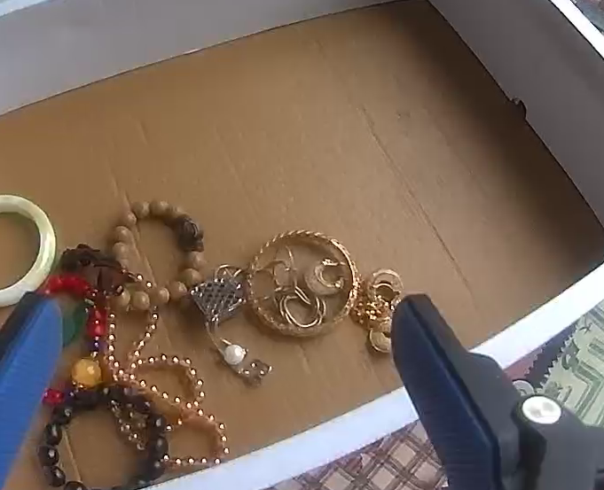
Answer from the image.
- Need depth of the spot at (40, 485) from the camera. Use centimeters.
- 26.0 centimeters, roughly.
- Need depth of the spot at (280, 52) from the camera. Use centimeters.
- 40.6 centimeters, roughly.
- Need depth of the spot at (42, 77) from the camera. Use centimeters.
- 34.4 centimeters, roughly.
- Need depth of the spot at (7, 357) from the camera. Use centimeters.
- 8.8 centimeters, roughly.
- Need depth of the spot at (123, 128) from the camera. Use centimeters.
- 36.2 centimeters, roughly.
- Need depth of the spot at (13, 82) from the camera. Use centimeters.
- 33.4 centimeters, roughly.
